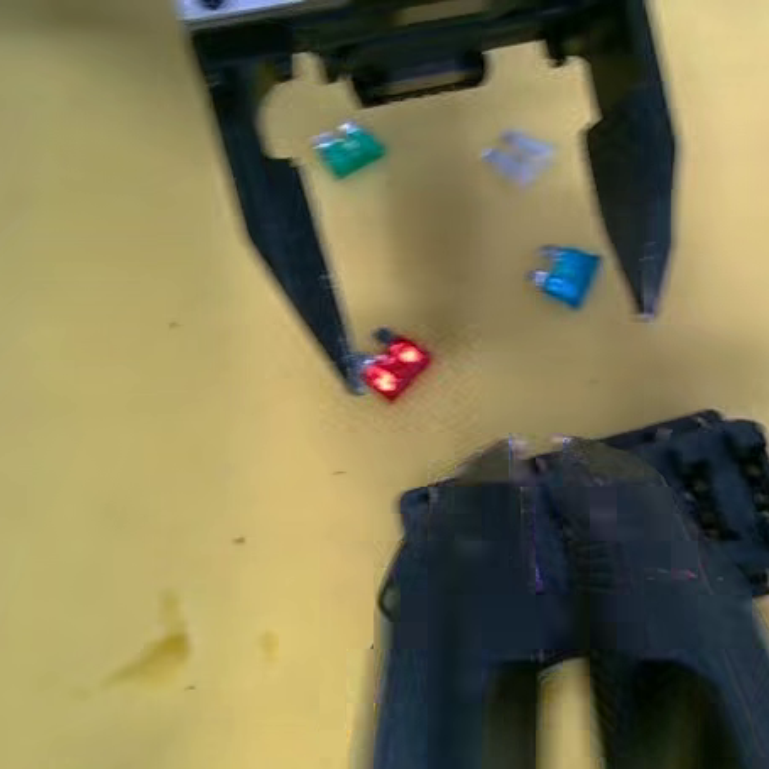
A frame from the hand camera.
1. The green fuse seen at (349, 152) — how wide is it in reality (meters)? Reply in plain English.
It measures about 0.019 meters.
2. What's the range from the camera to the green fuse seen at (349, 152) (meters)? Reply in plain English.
The green fuse seen at (349, 152) sits about 0.213 meters away.
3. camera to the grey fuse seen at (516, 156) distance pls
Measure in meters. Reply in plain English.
Roughly 0.222 meters from the viewpoint.
